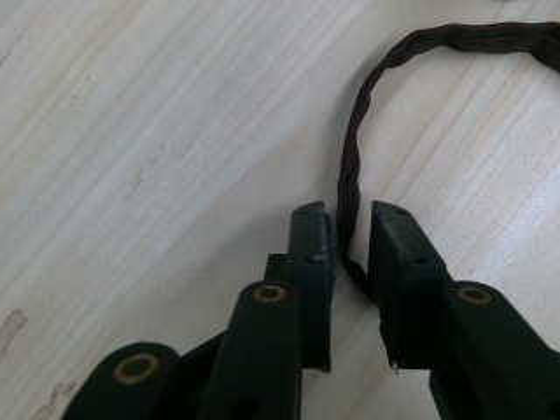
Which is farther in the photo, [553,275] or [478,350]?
[553,275]

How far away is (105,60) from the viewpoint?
0.122 m

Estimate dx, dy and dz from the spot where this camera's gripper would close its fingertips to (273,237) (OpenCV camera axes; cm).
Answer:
(-2.2, 0.1, 0.4)

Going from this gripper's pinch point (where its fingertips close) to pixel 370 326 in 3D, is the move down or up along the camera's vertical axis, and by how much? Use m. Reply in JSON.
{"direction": "down", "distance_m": 0.028}

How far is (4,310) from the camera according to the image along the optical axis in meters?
0.126

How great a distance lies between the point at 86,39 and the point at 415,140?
106mm

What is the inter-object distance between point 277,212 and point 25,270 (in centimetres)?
8.1

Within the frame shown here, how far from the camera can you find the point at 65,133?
0.406 feet

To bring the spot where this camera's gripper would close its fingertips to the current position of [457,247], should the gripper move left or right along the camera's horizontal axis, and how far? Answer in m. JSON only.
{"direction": "right", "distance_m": 0.033}

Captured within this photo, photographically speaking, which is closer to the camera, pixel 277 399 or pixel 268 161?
pixel 277 399

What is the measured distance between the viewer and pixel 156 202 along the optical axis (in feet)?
0.394

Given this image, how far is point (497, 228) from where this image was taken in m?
0.109

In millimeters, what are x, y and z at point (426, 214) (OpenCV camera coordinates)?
(44, 1, 111)

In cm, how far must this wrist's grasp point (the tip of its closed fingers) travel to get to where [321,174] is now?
2.0

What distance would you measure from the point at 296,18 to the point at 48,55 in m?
0.078

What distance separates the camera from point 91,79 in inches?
4.83

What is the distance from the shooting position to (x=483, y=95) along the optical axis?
0.109 m

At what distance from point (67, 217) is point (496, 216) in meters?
0.131

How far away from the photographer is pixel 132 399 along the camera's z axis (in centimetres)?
5.3

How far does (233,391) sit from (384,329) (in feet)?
0.141

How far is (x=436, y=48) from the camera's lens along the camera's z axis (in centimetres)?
11.1

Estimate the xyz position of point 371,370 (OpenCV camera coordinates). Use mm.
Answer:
(28, 48, 113)

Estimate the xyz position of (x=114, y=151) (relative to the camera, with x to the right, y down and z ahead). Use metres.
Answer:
(-0.050, -0.018, 0.122)

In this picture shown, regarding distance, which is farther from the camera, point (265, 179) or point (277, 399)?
point (265, 179)
